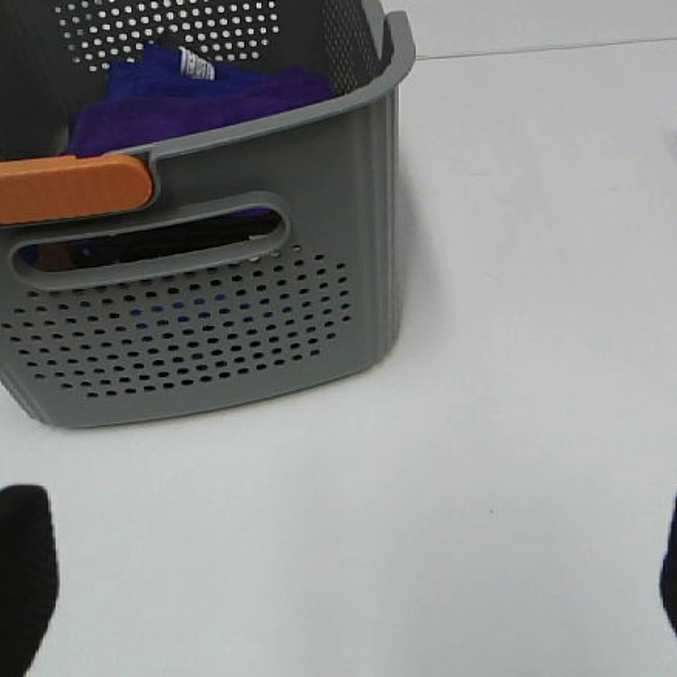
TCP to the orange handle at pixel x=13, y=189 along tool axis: 191 mm.
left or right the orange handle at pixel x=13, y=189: Left.
